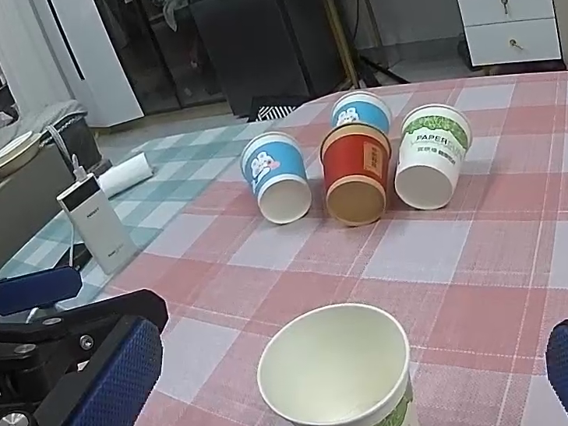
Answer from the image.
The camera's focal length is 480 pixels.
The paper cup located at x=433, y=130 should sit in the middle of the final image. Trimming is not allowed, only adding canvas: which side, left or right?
right

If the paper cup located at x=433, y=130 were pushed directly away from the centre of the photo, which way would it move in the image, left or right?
right

